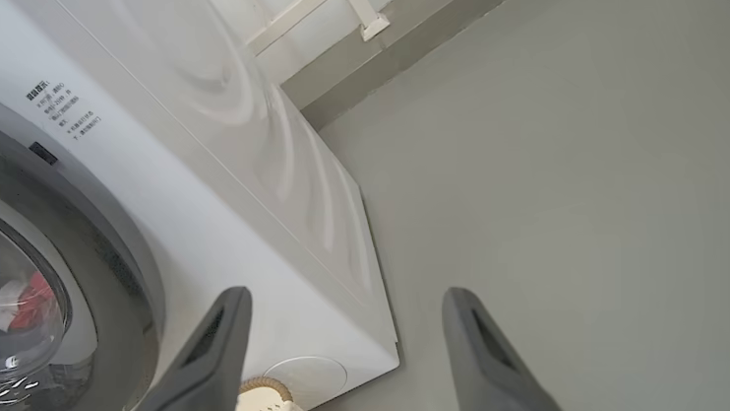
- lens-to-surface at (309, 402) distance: 63 cm
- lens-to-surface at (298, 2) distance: 127 cm
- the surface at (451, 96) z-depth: 106 cm
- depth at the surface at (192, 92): 51 cm
